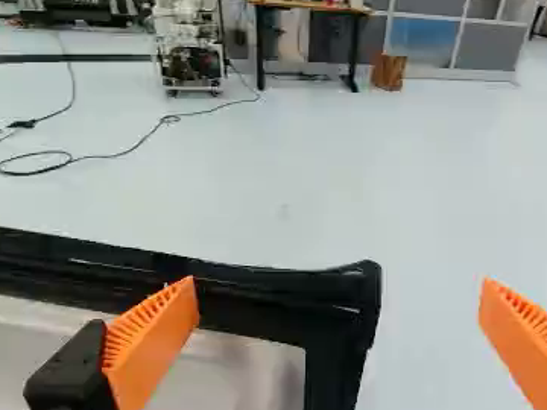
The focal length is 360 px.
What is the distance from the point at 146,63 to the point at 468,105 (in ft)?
10.959

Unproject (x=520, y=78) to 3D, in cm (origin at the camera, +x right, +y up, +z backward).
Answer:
(323.1, 168.0, -425.2)

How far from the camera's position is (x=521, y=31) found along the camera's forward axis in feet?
12.337

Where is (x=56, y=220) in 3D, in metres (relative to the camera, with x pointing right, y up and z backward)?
(-0.885, -0.067, -1.707)

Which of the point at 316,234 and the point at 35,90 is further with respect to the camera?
the point at 35,90

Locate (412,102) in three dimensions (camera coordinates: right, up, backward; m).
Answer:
(1.330, 0.985, -3.294)

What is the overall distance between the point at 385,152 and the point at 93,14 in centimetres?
511.3

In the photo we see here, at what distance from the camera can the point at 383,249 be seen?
4.946ft

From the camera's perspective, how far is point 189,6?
277.6 cm

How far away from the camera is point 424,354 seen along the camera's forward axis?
107.9 centimetres

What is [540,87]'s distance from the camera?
391.1 cm

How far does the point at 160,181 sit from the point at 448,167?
170.4 cm

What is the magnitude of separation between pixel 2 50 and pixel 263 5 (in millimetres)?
2878

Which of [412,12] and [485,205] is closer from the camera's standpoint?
[485,205]

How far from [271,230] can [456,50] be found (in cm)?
359.9

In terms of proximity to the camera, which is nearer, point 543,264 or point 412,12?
point 543,264

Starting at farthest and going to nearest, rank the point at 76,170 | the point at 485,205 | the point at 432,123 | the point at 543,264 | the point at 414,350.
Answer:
1. the point at 432,123
2. the point at 76,170
3. the point at 485,205
4. the point at 543,264
5. the point at 414,350

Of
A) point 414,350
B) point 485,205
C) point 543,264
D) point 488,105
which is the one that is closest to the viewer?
point 414,350

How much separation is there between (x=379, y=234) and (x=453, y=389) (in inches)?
29.17

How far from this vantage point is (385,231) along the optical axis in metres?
1.618

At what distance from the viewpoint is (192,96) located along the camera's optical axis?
3.235 meters

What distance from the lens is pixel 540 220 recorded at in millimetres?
1667

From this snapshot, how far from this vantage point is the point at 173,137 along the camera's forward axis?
97.94 inches
